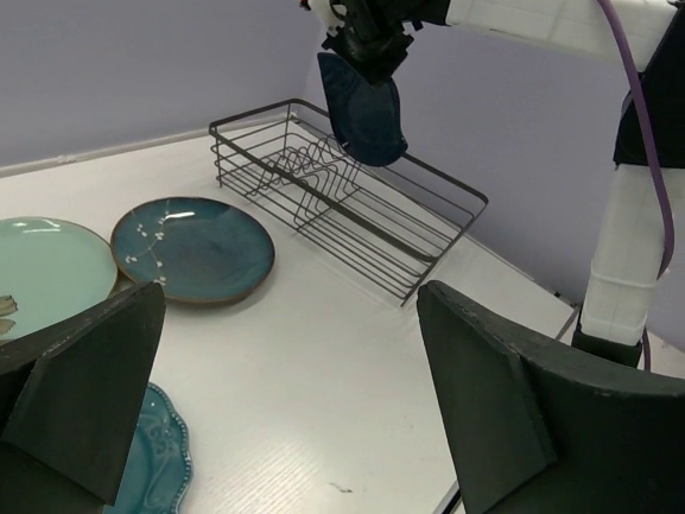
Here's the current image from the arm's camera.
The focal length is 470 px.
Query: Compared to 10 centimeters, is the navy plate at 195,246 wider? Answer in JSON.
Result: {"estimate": true}
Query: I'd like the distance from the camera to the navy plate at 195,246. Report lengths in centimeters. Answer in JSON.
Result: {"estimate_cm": 64.0}
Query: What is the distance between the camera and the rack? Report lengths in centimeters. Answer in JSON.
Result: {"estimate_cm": 82.7}
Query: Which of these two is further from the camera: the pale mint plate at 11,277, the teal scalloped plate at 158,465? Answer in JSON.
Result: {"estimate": "pale mint plate"}
